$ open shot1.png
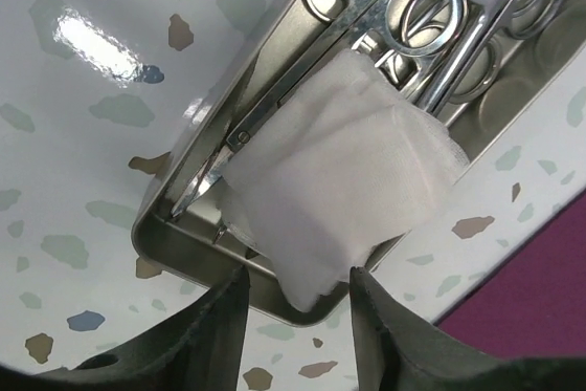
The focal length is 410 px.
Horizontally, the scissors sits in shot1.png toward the right.
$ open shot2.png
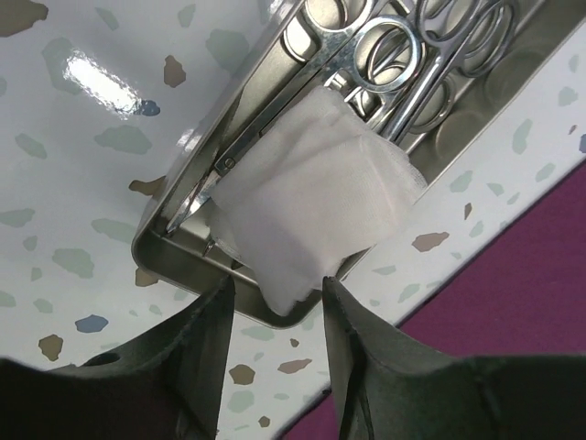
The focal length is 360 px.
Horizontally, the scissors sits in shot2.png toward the right.
